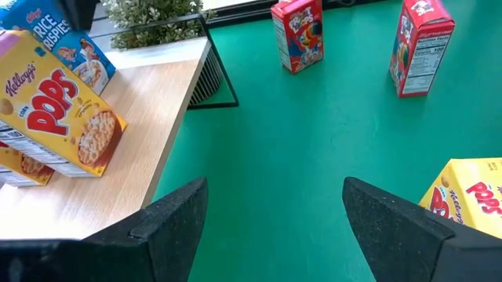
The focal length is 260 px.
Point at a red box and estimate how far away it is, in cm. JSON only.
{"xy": [296, 14], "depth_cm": 40.4}
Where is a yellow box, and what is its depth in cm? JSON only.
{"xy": [463, 197], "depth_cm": 19.3}
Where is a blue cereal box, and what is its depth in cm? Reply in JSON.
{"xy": [35, 16], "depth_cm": 26.8}
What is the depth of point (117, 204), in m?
0.234
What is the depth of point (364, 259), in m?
0.288
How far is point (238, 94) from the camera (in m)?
0.496
